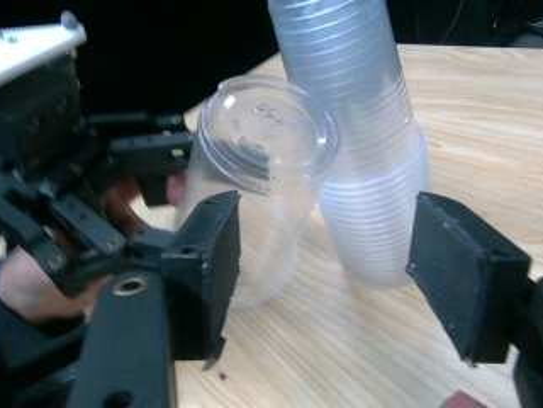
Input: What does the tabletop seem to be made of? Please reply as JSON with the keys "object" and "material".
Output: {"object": "tabletop", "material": "wood or wood-look laminate"}
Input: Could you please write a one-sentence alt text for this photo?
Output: A gripper's black jaws reach toward clear plastic cups on a wooden-looking table.
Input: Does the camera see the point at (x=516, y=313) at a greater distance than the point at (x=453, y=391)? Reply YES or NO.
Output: NO
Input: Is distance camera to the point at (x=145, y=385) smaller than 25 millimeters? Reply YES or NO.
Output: NO
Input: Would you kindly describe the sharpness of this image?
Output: Somewhat soft and grainy
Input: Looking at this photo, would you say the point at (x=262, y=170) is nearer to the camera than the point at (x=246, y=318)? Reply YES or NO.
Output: YES
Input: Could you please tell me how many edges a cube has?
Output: 12 edges
